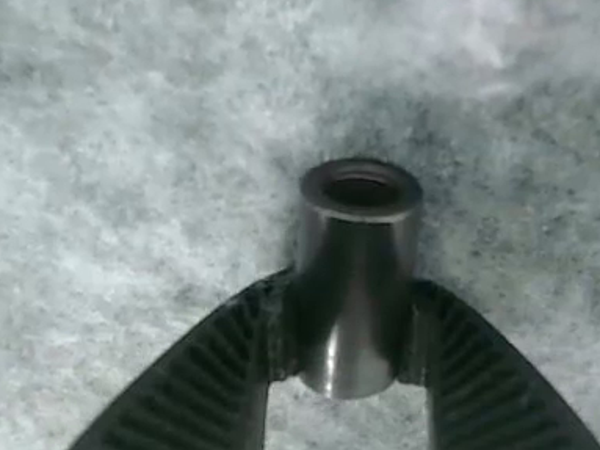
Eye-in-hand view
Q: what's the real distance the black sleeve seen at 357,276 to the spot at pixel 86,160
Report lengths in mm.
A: about 47 mm
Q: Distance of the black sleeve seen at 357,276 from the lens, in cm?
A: about 10.0 cm
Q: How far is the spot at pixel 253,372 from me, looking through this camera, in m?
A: about 0.102 m
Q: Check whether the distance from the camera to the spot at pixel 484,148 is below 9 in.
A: yes
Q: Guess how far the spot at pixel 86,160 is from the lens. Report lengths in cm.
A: about 11.6 cm
